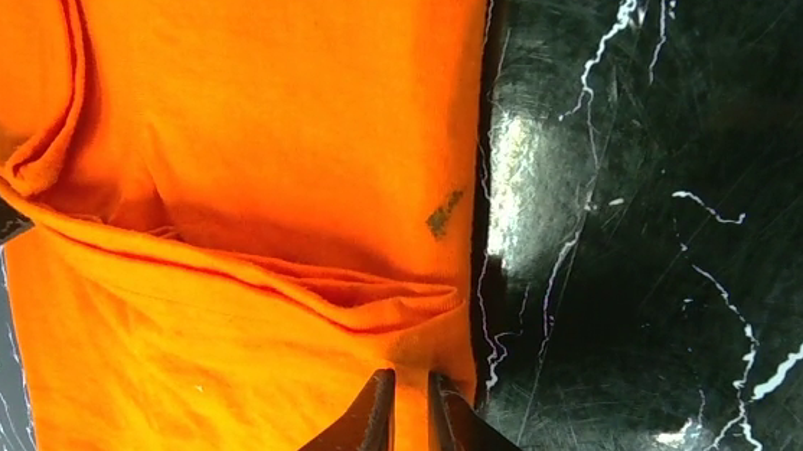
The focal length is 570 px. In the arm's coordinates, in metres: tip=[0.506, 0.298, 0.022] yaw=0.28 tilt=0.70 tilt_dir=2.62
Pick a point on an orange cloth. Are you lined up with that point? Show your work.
Orange cloth: at (232, 139)
Going straight down, the gripper lands at: (414, 377)
Error right in the image ≈ -0.059 m
Error up in the image ≈ 0.060 m
Image right, in the arm's axes = (cos(yaw), sin(yaw)) = (cos(0.28), sin(0.28)) = (0.961, 0.276)
Image up, in the arm's axes = (-sin(yaw), cos(yaw)) = (-0.276, 0.961)
Move = error right × image right + error up × image up = -0.059 × (0.961, 0.276) + 0.060 × (-0.276, 0.961) = (-0.073, 0.041) m
Goal = tip + move = (0.506, 0.298) + (-0.073, 0.041) = (0.433, 0.339) m
Length of the move = √((-0.073)² + 0.041²) = 0.084 m
Lined up (within 0.02 m)? 0.084 ≥ 0.02, so no
